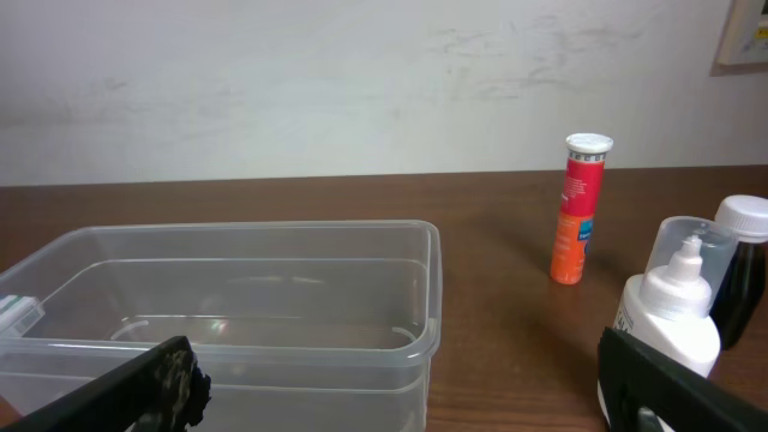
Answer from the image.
Operator: If the photo were mistakenly rotated 180 degrees and then flipped left-to-right, which side of centre would the white cap located at (742,211) be on, left or right?
Robot: right
Operator: Which of the gripper's sides, right or left, faces away from the white cap located at (742,211) from the wrist camera's view?
Robot: left
